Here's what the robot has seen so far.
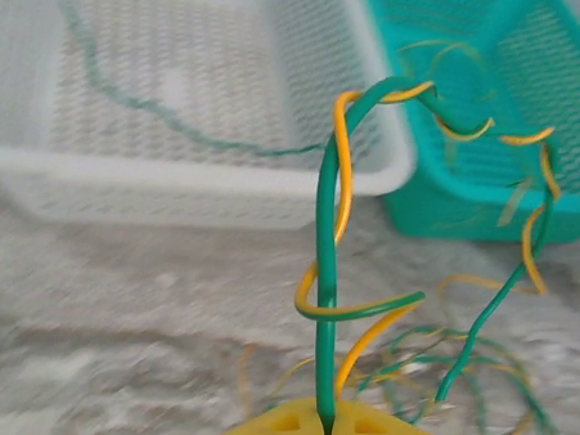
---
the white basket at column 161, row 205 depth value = 30.8cm
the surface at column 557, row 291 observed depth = 42.7cm
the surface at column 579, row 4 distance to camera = 66.0cm
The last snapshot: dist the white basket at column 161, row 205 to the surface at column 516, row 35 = 47.0cm
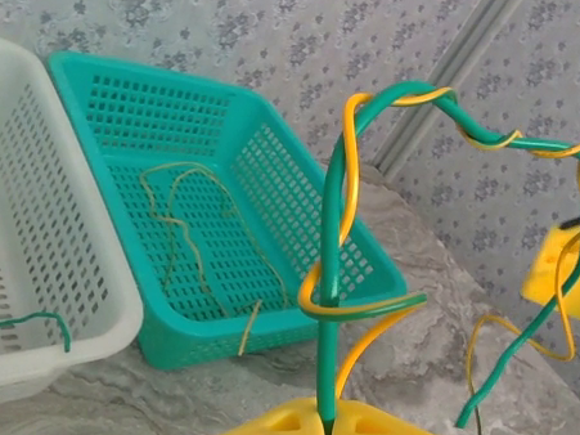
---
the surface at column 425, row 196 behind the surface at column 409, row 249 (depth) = 17.0cm
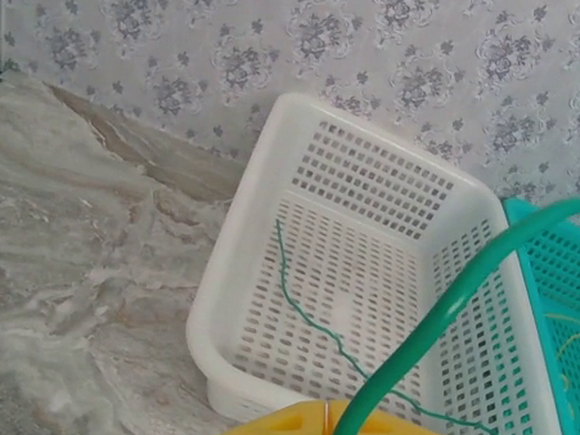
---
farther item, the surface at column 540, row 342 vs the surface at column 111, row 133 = the surface at column 111, row 133
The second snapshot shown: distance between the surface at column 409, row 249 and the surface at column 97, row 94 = 48.0cm
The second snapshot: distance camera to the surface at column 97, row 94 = 54.7cm
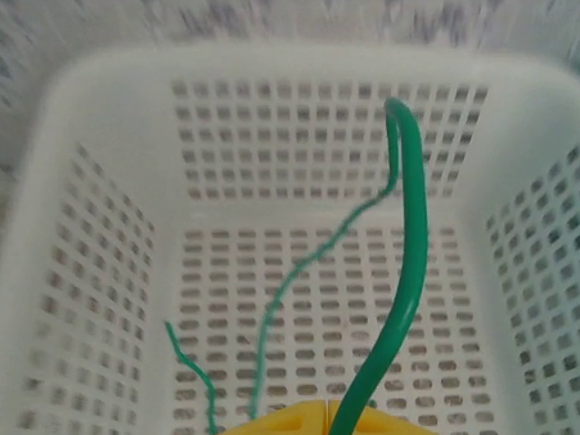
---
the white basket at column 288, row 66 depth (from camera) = 25.1cm
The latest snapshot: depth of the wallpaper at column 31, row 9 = 24.3cm
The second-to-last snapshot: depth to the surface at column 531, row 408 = 34.6cm
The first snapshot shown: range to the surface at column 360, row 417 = 8.1cm
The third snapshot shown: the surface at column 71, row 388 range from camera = 33.5cm
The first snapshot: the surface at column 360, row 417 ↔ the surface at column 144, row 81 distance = 39.1cm
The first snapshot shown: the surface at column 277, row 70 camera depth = 47.6cm
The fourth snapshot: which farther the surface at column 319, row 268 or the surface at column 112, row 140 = the surface at column 319, row 268
